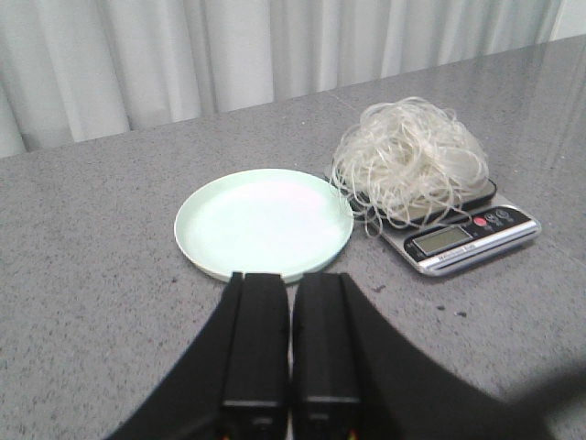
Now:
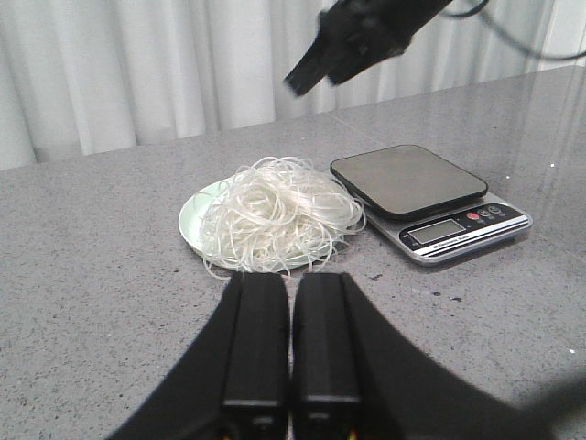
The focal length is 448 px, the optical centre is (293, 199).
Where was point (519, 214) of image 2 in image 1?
[527, 218]
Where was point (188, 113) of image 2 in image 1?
[182, 95]
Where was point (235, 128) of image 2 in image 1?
[233, 110]
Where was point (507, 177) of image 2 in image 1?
[515, 171]
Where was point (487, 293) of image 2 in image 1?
[492, 308]
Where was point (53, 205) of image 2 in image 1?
[45, 202]
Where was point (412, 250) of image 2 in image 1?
[417, 262]
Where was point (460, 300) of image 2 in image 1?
[464, 315]
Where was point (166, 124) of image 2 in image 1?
[159, 106]
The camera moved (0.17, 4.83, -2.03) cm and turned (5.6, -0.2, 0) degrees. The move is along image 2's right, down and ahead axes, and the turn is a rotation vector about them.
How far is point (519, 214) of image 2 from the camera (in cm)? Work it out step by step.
In image 1: (527, 218)
Lens distortion: small
With the camera's turn undone = (527, 218) rotated by (-5.6, 0.2, 0) degrees = (531, 262)
Shift in y = 262 − 214 = 48 px
Pixels from centre = 262 − 199 = 63 px
Depth = (focal length × move down − pixels from centre × move ahead) ÷ shift = (448 × 4.83 − 63 × (-2.03)) ÷ 48 = (2163.84 − (-127.89)) ÷ 48 = 2291.73 ÷ 48 = 47.7 cm
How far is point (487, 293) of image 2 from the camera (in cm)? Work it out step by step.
In image 1: (492, 308)
Lens distortion: small
With the camera's turn undone = (492, 308) rotated by (-5.6, 0.2, 0) degrees = (500, 356)
Shift in y = 356 − 293 = 63 px
Pixels from centre = 356 − 199 = 157 px
Depth = (focal length × move down − pixels from centre × move ahead) ÷ shift = (448 × 4.83 − 157 × (-2.03)) ÷ 63 = (2163.84 − (-318.71)) ÷ 63 = 2482.55 ÷ 63 = 39.4 cm
